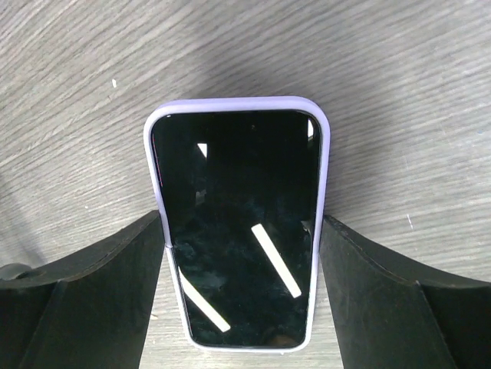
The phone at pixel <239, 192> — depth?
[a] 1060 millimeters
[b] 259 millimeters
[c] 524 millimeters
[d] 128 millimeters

[d] 128 millimeters

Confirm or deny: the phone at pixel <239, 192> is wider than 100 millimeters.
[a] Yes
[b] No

[b] No

